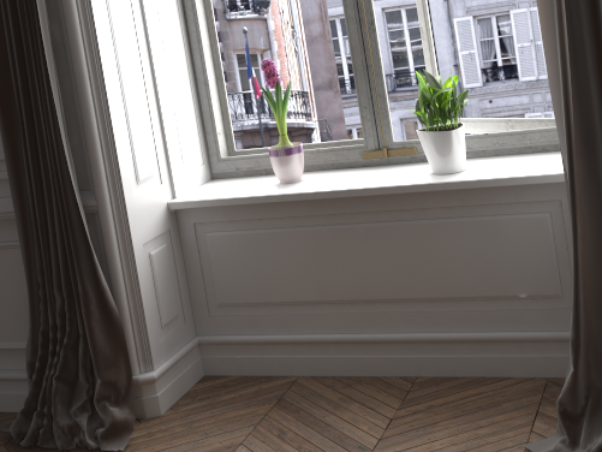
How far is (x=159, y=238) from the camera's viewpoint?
3.94 metres

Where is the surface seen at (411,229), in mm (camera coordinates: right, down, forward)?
(379, 6, 3760)

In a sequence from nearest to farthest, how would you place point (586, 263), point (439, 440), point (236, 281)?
point (586, 263) → point (439, 440) → point (236, 281)

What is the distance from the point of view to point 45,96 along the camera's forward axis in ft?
11.8

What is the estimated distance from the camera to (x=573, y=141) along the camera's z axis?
299cm

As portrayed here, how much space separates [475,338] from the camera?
3767mm

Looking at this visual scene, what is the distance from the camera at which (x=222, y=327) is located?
4.12 meters

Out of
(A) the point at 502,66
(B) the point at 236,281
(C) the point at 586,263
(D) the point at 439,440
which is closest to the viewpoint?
(C) the point at 586,263

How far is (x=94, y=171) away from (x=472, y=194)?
129 centimetres

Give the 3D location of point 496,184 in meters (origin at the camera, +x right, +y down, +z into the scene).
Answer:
(0.64, -0.14, 3.56)

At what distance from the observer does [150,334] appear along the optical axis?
151 inches

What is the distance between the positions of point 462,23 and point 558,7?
3848 mm

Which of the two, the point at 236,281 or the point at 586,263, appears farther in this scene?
the point at 236,281

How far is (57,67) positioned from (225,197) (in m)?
0.78

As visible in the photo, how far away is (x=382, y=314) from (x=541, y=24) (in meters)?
1.30

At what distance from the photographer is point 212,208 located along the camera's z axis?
158 inches

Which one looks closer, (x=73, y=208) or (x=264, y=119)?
(x=73, y=208)

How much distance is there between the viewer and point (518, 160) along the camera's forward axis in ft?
12.4

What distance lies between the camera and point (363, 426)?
3.54 m

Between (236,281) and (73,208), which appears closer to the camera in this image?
(73,208)

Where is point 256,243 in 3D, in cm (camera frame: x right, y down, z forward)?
(-17, 6, 398)

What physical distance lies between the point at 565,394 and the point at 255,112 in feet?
13.9

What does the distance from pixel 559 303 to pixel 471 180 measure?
1.62ft
